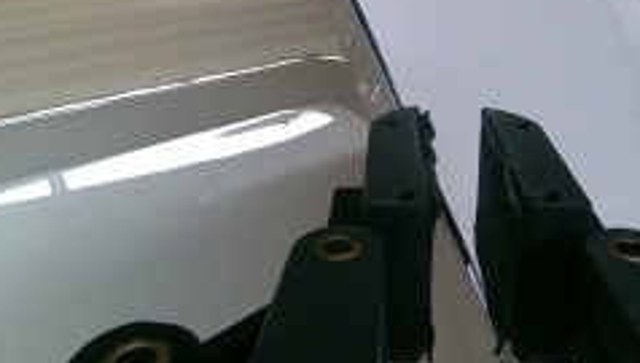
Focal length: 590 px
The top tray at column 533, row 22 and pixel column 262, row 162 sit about ten centimetres from each other.
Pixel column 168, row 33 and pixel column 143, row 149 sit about five centimetres from each other.
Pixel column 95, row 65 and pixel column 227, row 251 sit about eight centimetres from each other.
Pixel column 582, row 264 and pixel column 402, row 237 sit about two centimetres from each other.
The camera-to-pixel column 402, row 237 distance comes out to eight centimetres.
